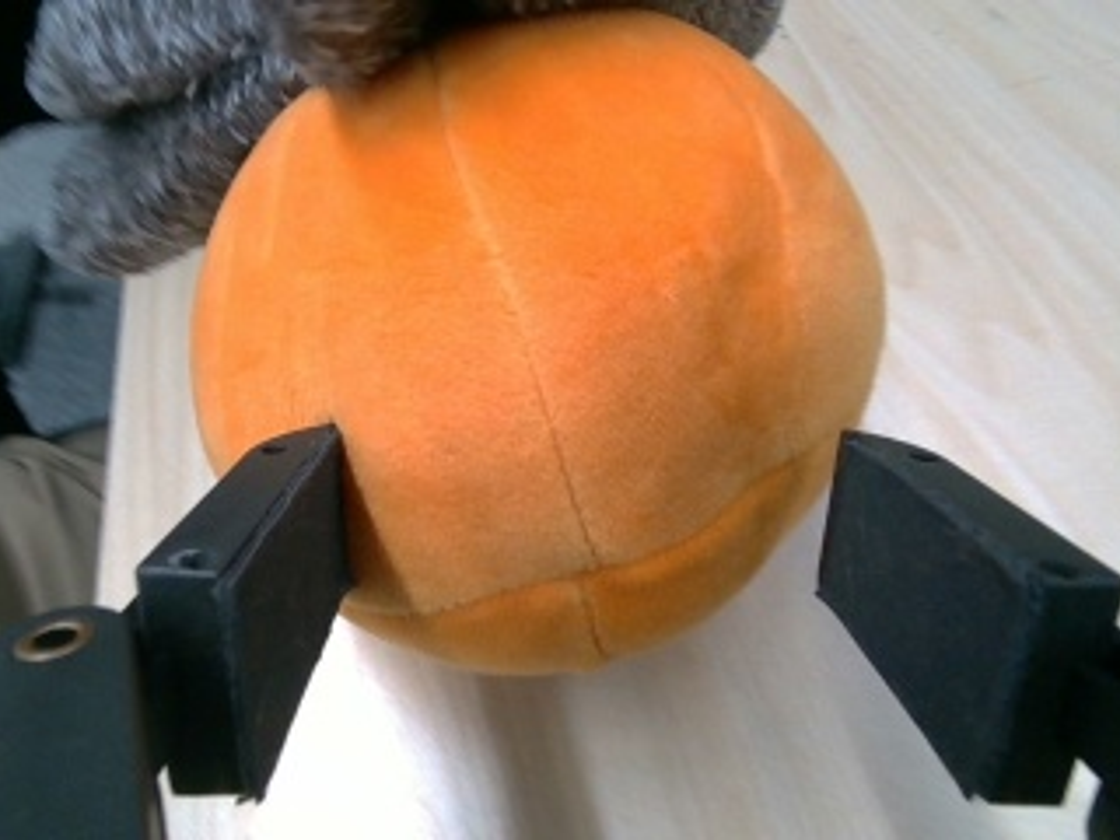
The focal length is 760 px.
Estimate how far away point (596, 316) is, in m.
0.10
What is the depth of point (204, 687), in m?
0.07
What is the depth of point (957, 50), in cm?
28.9
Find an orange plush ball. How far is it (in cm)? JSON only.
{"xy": [530, 334], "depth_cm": 10.0}
